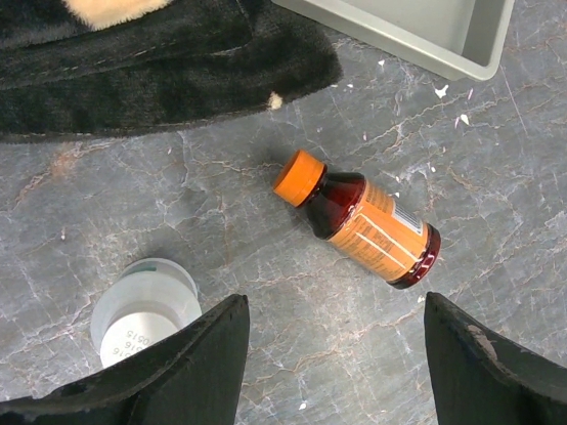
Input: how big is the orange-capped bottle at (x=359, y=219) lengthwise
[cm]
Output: 10.0 cm.
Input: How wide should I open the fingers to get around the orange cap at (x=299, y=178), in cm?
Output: 1.8 cm.
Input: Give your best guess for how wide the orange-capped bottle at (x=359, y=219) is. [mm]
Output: 40 mm.
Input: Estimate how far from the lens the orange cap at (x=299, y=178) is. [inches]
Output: 9.3 in.
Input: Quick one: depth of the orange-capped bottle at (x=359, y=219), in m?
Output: 0.241 m.
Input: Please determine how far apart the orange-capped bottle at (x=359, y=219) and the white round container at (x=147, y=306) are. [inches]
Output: 4.6 in.
